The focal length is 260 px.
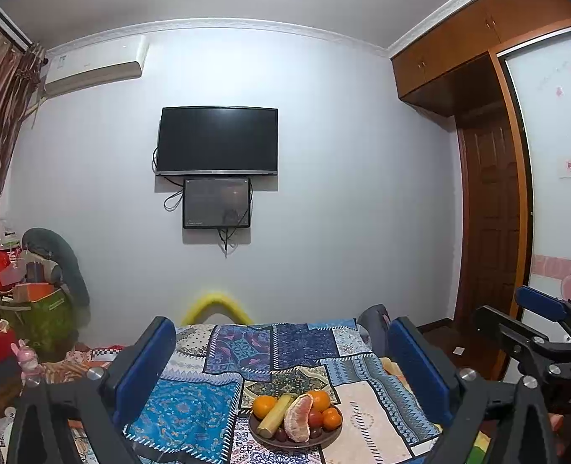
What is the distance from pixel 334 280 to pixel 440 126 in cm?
176.8

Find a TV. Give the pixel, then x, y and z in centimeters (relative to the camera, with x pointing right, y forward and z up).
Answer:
(217,140), at (-39.8, 141.9, 54.5)

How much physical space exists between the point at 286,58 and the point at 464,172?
1.789 m

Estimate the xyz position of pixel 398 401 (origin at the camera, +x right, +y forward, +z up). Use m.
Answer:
(0.268, 0.464, -0.393)

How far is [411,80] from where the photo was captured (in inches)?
63.67

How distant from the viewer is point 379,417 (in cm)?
42.4

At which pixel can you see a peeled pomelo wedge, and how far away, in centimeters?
(298,418), 39.0 centimeters

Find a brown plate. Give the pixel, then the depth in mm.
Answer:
(265, 439), 362 mm

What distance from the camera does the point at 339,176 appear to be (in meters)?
1.693

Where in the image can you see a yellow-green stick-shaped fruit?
(278, 413)

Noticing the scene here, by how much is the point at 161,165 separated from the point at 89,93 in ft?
2.953

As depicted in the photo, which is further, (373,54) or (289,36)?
(373,54)

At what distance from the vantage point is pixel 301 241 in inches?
64.63

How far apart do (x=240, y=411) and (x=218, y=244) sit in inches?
44.74

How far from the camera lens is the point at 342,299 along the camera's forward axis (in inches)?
68.33

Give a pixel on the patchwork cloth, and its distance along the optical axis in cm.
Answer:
(182, 410), 41.3 cm

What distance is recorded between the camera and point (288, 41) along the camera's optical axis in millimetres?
1566

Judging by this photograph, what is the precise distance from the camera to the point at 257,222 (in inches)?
61.72

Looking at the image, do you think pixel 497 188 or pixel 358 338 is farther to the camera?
pixel 497 188

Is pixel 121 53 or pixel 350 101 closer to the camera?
pixel 121 53

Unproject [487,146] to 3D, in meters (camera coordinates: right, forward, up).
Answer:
(1.703, 1.590, 0.749)

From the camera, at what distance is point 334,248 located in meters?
1.703
